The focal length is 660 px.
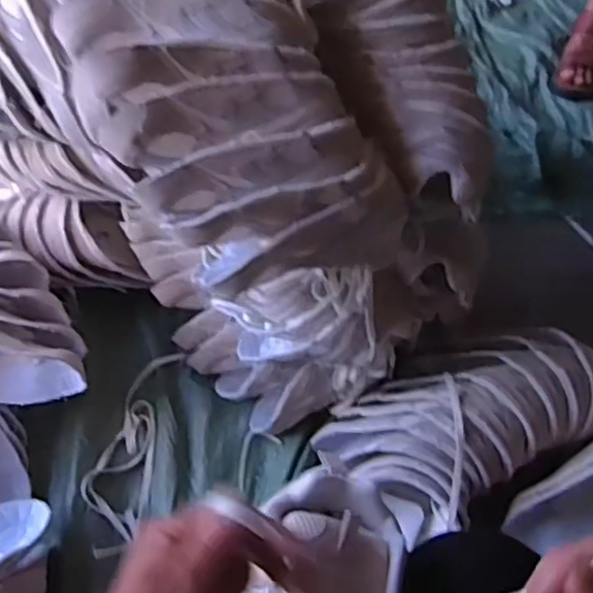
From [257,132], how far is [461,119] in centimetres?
21.5

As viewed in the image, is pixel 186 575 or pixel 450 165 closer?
pixel 186 575

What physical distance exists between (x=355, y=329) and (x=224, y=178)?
24.1 centimetres

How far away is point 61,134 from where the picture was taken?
782 mm

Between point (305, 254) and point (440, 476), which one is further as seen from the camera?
point (440, 476)

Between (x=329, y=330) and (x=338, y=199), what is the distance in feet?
0.610

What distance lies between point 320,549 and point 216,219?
0.322 m

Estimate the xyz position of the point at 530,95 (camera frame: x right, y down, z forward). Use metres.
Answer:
(0.477, -0.400, 1.377)

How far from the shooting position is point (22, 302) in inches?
33.85

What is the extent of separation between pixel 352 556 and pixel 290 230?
32.5cm

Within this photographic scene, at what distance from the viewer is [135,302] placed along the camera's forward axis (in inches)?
42.02

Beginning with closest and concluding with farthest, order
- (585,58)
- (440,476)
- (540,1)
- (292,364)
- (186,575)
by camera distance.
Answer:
(186,575) < (440,476) < (292,364) < (585,58) < (540,1)

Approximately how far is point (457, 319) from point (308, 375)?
235mm

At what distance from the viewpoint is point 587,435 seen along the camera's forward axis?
853 mm

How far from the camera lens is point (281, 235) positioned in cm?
64.7

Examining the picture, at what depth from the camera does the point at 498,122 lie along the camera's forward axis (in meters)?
1.257

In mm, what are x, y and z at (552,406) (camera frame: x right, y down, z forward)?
(327, 143, 823)

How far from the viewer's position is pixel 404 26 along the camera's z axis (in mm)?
703

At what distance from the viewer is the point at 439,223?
80.3 cm

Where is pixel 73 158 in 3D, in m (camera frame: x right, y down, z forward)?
(-0.290, -0.176, 0.901)

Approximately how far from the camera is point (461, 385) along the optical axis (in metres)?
0.824

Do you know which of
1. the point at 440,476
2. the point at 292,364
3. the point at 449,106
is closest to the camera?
the point at 449,106

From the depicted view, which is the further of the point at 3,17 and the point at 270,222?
the point at 3,17
